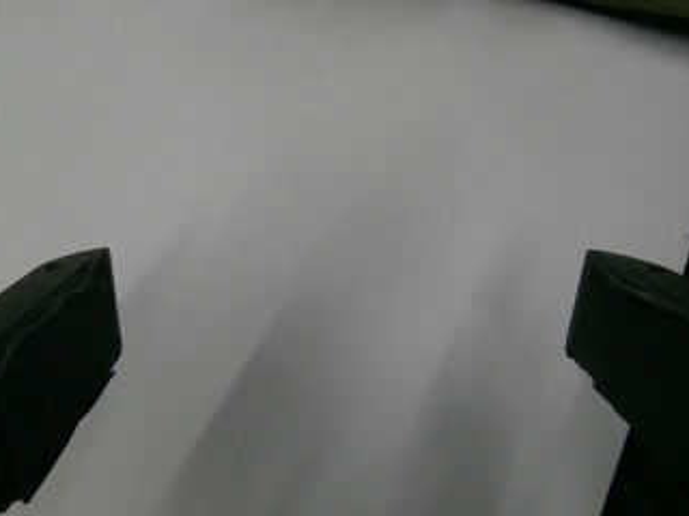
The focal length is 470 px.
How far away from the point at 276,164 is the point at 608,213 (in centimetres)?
10.8

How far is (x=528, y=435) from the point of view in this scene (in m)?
0.124

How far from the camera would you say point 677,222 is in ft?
0.496

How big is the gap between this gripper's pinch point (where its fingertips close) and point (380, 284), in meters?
0.030

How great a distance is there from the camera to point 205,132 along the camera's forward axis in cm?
16.9

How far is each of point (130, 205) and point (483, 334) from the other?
0.121 meters

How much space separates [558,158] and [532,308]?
0.185 ft

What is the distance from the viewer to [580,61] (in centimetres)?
18.3

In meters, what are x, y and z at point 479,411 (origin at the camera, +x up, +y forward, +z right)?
(-0.041, 0.126, 0.035)

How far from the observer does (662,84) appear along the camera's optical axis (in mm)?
177

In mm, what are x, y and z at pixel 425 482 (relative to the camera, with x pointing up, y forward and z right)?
(-56, 118, 20)

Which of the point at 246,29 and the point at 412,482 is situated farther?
the point at 246,29

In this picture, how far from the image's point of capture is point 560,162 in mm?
161

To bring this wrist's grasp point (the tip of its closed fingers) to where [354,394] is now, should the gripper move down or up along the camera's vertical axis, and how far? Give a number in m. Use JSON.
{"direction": "down", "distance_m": 0.031}

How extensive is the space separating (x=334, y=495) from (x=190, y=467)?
3.8 cm

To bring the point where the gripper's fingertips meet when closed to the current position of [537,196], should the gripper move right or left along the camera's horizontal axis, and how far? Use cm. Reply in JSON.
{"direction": "right", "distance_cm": 6.0}

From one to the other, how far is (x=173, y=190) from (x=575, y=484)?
14.6cm

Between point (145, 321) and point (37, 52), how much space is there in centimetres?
14.1

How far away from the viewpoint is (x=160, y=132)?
0.169 meters

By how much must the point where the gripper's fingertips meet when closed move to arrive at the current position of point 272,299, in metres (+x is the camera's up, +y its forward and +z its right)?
(-0.006, 0.027, -0.023)

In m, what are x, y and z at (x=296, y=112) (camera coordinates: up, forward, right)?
(0.054, 0.172, -0.018)

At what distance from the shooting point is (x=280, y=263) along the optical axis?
0.475 ft

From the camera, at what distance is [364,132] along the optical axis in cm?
16.8

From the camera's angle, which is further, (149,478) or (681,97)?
(681,97)
